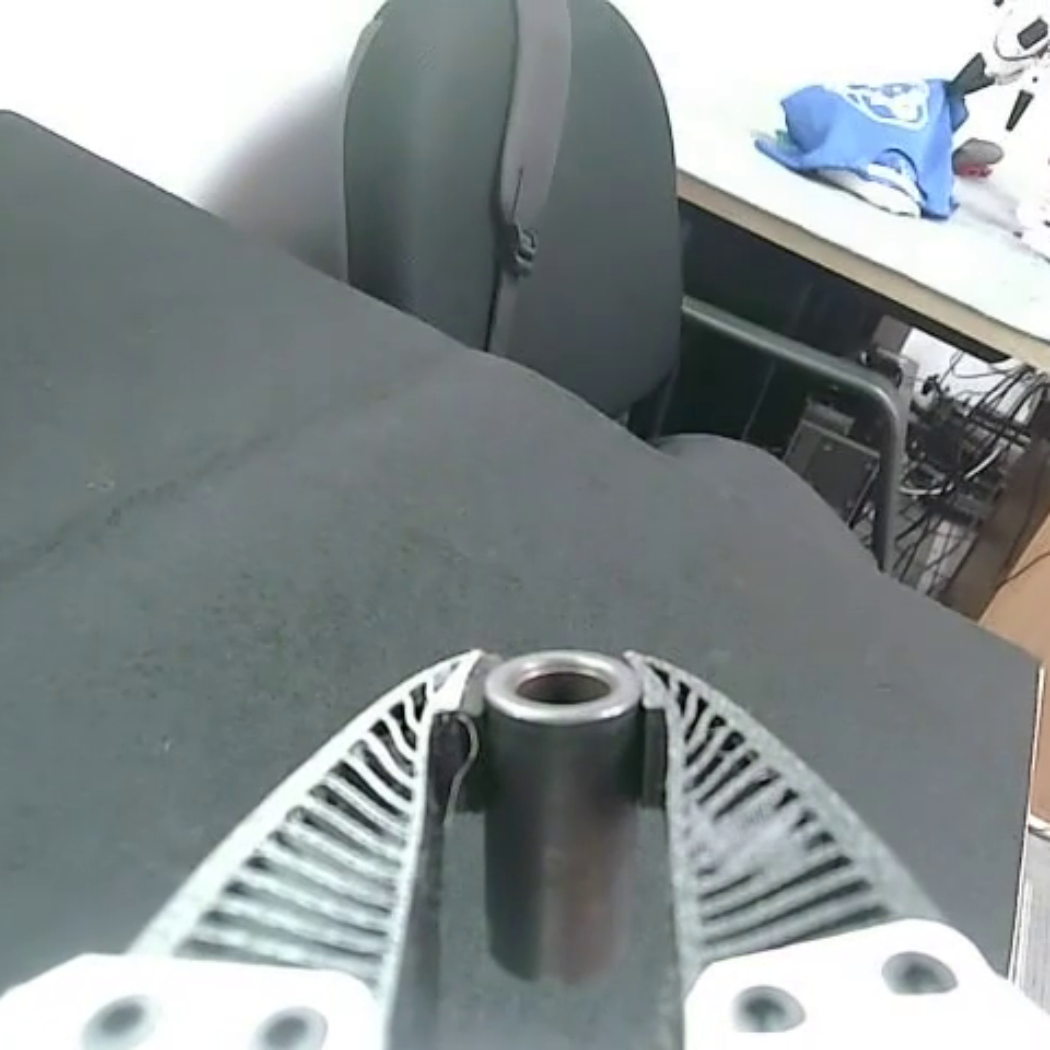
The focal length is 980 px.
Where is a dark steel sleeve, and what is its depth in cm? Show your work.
Location: (561, 812)
Edge pixels: (558, 650), (558, 983)
Span in the image = 983 - 650 = 333 px
Physical span ~ 4.3 cm
Distance from the camera = focal length * physical span / span in the image = 980 * 4.3 / 333 = 12.7 cm
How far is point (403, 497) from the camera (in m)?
0.409
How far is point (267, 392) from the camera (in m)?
0.432
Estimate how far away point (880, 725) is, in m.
0.405
